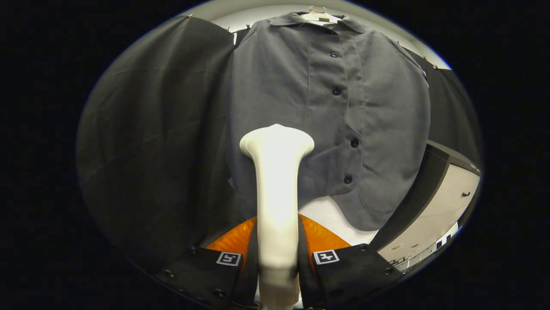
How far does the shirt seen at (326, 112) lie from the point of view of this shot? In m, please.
0.209

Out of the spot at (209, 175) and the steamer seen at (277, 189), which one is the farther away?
spot at (209, 175)

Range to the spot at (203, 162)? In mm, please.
744

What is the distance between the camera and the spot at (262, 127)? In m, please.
0.231

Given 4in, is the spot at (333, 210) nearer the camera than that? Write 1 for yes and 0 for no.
0

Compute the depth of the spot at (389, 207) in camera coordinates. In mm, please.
197

